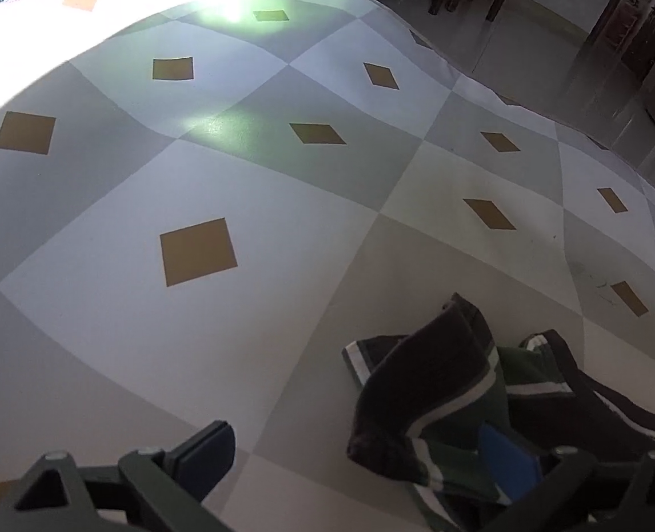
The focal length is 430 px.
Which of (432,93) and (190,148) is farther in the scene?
(432,93)

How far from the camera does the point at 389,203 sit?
1.028 ft

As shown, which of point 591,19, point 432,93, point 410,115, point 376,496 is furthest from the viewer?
point 591,19

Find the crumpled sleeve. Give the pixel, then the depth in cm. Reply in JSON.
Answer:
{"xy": [427, 391], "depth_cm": 15.5}

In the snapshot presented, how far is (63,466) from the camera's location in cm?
7.8

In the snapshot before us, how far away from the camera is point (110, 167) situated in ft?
0.897

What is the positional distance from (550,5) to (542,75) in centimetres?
233.1

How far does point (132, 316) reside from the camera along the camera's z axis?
0.682 feet

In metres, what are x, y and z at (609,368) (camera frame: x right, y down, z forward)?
(0.200, 0.066, 0.248)

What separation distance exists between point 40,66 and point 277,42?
0.271 m

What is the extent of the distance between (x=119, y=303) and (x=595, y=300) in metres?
0.352

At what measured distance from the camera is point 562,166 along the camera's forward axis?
48.3 centimetres

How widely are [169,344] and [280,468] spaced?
83 mm

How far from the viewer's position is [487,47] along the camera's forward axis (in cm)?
169.9

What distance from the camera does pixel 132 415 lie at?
0.174 metres

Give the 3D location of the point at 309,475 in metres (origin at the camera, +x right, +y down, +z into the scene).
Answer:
(-0.009, 0.091, 0.170)

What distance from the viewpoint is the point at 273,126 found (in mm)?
365

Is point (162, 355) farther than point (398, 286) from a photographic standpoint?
No
